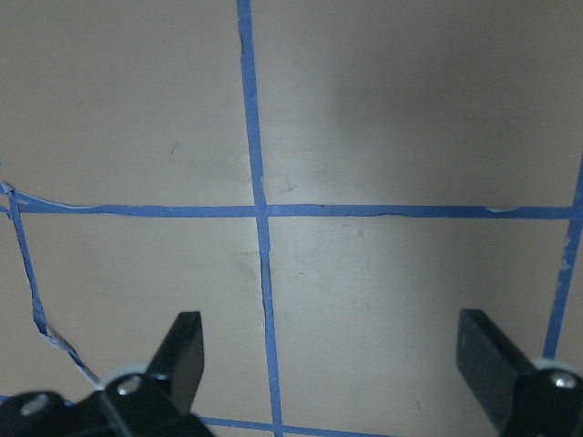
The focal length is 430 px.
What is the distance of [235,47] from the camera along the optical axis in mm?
308

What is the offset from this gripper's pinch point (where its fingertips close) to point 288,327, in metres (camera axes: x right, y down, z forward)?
(-0.021, 0.061, 0.227)

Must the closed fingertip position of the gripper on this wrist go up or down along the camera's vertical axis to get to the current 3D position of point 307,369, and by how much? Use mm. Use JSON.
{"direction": "down", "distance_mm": 104}

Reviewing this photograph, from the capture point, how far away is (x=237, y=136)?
1.088ft

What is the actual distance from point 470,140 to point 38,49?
0.337 metres

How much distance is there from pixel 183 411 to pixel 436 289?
27.7cm

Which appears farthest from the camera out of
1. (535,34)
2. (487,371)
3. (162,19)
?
(162,19)

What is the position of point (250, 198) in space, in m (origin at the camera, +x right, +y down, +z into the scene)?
(-0.040, -0.015, 0.348)

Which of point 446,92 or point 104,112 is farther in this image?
point 104,112

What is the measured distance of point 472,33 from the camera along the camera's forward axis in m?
0.281

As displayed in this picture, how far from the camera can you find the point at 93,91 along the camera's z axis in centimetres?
33.7

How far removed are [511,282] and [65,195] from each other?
1.258 feet

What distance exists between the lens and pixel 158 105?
1.092 feet

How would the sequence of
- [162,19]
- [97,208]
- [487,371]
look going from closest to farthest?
[487,371] < [162,19] < [97,208]

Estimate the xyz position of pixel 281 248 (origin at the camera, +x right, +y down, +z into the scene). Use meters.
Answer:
(-0.014, 0.027, 0.360)

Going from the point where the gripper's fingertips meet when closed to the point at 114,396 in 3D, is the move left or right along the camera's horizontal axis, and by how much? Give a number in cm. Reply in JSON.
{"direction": "left", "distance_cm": 5.2}

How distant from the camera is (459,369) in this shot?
0.143 m

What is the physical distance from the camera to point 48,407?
0.092m

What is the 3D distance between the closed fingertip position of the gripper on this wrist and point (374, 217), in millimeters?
188

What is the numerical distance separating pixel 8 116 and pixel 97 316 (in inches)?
7.79

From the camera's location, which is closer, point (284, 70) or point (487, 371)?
point (487, 371)

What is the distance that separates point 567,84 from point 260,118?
21.2cm

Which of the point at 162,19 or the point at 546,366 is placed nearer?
the point at 162,19

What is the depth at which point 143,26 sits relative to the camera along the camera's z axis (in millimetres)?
314

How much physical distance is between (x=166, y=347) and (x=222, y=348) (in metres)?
0.304

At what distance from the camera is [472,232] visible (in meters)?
0.328

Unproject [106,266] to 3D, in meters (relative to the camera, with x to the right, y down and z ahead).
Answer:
(-0.179, 0.046, 0.396)
